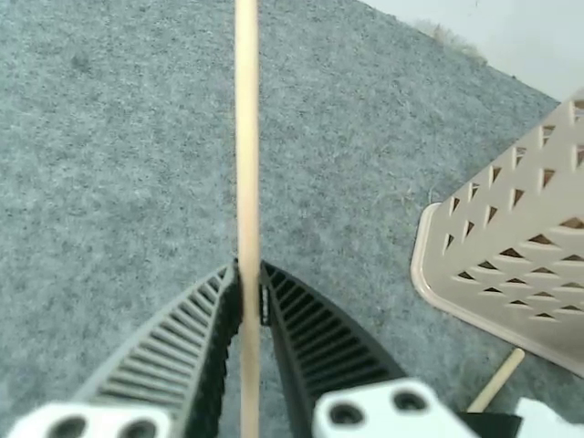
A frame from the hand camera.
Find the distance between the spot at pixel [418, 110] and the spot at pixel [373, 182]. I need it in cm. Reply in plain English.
A string stretched from the spot at pixel [418, 110] to the spot at pixel [373, 182] would measure 8.3 cm.
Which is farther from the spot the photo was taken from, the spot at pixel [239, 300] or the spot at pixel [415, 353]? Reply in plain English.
Checking the spot at pixel [239, 300] against the spot at pixel [415, 353], the farther from the camera turns out to be the spot at pixel [415, 353].
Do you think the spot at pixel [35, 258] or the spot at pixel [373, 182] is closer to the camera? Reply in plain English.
Of the spot at pixel [35, 258] and the spot at pixel [373, 182], nearest the camera position is the spot at pixel [35, 258].
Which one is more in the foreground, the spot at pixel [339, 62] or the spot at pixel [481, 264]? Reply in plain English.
Of the spot at pixel [339, 62] and the spot at pixel [481, 264], the one in front from the camera's view is the spot at pixel [481, 264].
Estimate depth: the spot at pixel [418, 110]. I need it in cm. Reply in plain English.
Measured from the camera, the spot at pixel [418, 110] is 30.6 cm away.
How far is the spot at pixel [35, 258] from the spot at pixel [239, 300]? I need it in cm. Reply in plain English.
The vector from the spot at pixel [35, 258] to the spot at pixel [239, 300] has a length of 11.2 cm.
